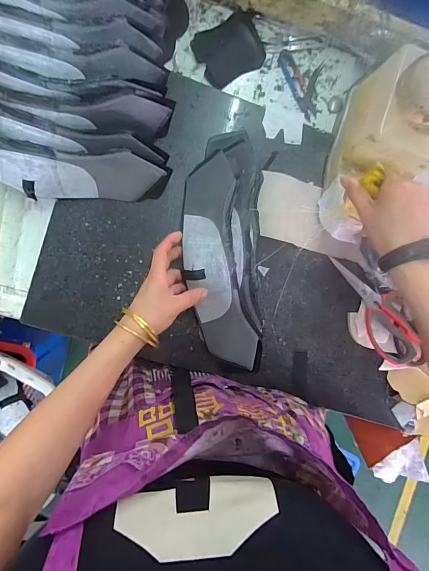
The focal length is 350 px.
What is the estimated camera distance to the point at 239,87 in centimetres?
52.0

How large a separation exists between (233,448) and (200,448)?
0.068 metres

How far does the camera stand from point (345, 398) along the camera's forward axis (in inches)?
21.57

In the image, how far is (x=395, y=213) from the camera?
36.0 cm

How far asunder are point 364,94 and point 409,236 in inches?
9.09

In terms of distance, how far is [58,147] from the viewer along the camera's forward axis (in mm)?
422

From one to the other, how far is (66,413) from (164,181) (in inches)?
12.00

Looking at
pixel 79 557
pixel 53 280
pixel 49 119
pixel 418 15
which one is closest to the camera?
pixel 79 557

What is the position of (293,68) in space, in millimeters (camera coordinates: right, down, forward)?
(118, -325, 524)

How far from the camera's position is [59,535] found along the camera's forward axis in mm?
190

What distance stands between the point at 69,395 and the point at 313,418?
315mm

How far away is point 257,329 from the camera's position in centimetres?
50.0

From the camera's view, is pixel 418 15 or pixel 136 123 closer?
pixel 136 123

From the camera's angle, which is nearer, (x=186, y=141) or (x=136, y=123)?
(x=136, y=123)

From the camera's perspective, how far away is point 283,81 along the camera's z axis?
1.721 feet

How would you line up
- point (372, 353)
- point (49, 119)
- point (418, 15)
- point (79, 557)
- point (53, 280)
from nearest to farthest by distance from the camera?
point (79, 557) → point (49, 119) → point (53, 280) → point (372, 353) → point (418, 15)

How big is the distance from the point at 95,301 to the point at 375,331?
0.420 metres

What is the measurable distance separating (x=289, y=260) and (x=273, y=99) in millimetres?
243

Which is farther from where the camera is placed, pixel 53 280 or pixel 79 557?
pixel 53 280

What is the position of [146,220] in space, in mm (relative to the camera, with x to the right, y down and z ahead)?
(-96, -93, 496)

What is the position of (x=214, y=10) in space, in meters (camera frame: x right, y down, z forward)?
(0.000, -0.398, 0.506)

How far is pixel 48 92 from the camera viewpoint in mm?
413

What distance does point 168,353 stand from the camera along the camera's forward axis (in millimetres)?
513
